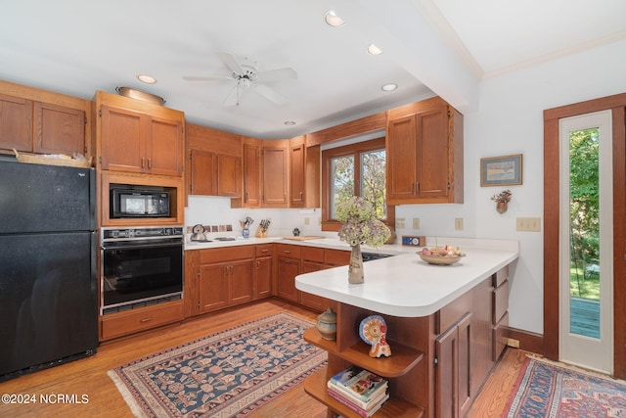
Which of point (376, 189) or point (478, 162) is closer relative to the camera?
point (478, 162)

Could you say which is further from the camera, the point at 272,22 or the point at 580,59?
the point at 580,59

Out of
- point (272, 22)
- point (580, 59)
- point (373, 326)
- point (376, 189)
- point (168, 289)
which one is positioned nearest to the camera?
point (373, 326)

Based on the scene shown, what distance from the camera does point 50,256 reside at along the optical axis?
2.26 meters

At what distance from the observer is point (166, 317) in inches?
119

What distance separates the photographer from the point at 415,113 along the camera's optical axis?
9.27ft

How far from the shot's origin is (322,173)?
4.17 metres

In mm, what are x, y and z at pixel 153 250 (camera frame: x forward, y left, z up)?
(2914, 1655, -425)

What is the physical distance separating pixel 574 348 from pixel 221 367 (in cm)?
282

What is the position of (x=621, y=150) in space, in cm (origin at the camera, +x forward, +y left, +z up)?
(207, -227, 43)

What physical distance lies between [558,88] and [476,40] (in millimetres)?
862

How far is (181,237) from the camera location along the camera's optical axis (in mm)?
3125

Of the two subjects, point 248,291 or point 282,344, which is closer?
point 282,344

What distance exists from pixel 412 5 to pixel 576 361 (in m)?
2.91

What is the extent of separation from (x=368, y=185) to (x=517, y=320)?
82.6 inches

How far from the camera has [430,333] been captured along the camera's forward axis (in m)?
1.24

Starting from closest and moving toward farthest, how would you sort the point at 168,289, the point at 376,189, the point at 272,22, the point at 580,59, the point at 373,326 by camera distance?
the point at 373,326, the point at 272,22, the point at 580,59, the point at 168,289, the point at 376,189

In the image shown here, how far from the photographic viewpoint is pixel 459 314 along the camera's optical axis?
4.94ft

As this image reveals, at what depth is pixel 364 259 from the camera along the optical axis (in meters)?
2.99

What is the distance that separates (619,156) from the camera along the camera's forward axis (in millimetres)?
2076

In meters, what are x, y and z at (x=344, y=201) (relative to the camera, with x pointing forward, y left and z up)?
(1.39, -0.16, 0.04)

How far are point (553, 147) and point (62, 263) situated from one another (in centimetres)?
416

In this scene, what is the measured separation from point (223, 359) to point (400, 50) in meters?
2.64
